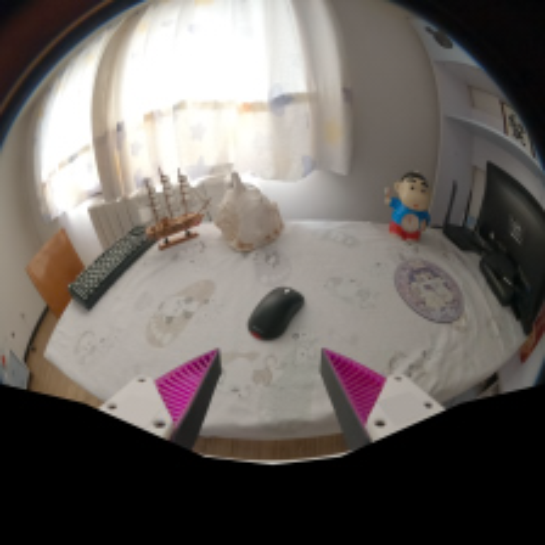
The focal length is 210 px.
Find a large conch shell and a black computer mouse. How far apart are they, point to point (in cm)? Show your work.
Large conch shell: at (246, 217), depth ≈ 52.4 cm
Black computer mouse: at (273, 315), depth ≈ 36.0 cm
Difference in the image plane ≈ 22.1 cm
Depth difference = 52.4 - 36.0 = 16.4 cm
Distance = sqrt(difference in the image plane^2 + depth difference^2) = sqrt(22.1^2 + 16.4^2) = 27.5 cm
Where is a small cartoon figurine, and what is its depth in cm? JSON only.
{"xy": [409, 217], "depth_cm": 54.1}
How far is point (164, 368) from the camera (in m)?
0.296
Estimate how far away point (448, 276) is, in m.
0.449
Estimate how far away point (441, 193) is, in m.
0.715
